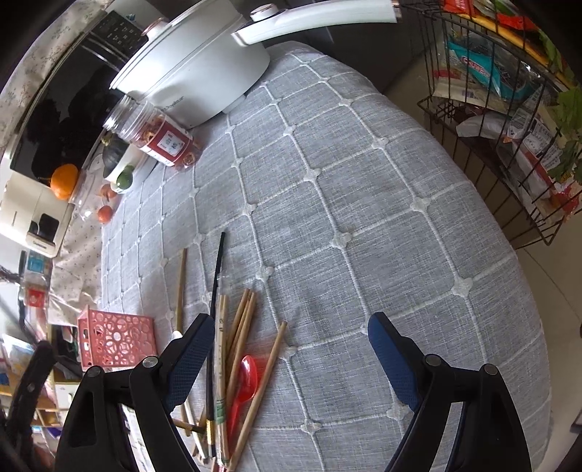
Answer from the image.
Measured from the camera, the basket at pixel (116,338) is 192 mm away.
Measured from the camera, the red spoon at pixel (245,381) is 172 mm away.
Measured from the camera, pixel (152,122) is 201 mm away.
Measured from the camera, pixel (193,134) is 296 mm away.
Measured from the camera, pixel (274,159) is 221 mm away.
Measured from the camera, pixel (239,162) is 243 mm away.
